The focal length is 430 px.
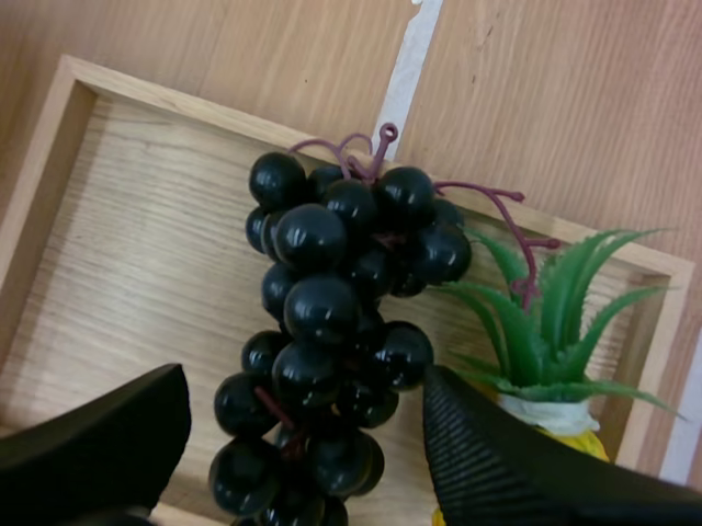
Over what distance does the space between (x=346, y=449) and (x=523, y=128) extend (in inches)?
6.00

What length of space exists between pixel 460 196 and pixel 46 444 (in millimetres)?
144

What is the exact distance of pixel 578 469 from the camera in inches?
2.49

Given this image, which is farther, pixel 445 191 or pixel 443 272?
pixel 445 191

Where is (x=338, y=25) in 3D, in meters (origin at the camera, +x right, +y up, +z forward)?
(-0.007, 0.108, 0.189)

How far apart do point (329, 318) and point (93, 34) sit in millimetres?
177

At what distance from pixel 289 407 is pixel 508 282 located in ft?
0.29

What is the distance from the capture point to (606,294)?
0.18 metres

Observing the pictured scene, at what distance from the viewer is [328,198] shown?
13.2 centimetres

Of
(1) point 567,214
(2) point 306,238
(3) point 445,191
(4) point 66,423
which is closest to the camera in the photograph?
(4) point 66,423

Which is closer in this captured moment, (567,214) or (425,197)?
(425,197)

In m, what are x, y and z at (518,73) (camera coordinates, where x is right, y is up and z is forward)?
(0.073, 0.086, 0.188)

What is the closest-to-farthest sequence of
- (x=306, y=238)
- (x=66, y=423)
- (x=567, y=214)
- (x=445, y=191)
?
(x=66, y=423) → (x=306, y=238) → (x=445, y=191) → (x=567, y=214)

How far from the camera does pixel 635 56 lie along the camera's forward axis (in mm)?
188

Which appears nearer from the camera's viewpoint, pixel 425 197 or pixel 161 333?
pixel 425 197

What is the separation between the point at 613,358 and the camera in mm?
179

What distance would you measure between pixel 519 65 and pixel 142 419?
197 mm

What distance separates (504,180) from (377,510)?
151 mm

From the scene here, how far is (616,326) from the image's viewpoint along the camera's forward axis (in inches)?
7.09

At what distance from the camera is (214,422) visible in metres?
0.18

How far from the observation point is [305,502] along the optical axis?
4.98 inches

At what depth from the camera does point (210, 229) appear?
17.8 centimetres

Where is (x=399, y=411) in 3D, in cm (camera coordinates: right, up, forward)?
(1.9, -6.0, 17.7)
